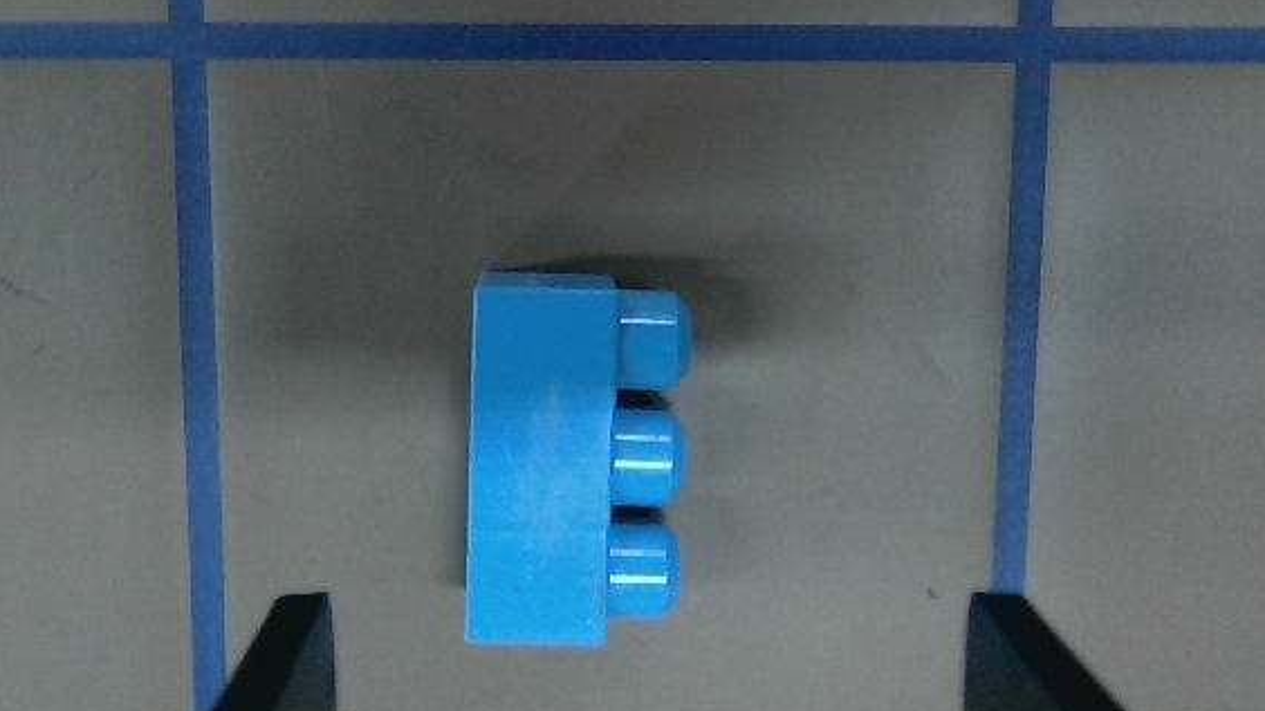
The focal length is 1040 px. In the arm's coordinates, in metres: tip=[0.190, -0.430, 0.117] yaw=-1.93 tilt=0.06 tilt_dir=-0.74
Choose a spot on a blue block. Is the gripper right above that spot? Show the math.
Blue block: pixel (559, 456)
Where the gripper would land: (620, 440)
Error right in the image: about -0.016 m
Error up in the image: about -0.004 m
Image right, in the arm's axes = (cos(yaw), sin(yaw)) = (cos(-1.93), sin(-1.93)) = (-0.352, -0.936)
Image up, in the arm's axes = (-sin(yaw), cos(yaw)) = (0.936, -0.352)
Move = error right * image right + error up * image up = -0.016 * (-0.352, -0.936) + (-0.004) * (0.936, -0.352) = (0.002, 0.016) m
Goal = tip + move = (0.190, -0.430) + (0.002, 0.016) = (0.192, -0.414) m
Length of the move = sqrt(0.002^2 + 0.016^2) = 0.016 m
Lined up (within 0.02 m)? 0.016 < 0.02, so yes
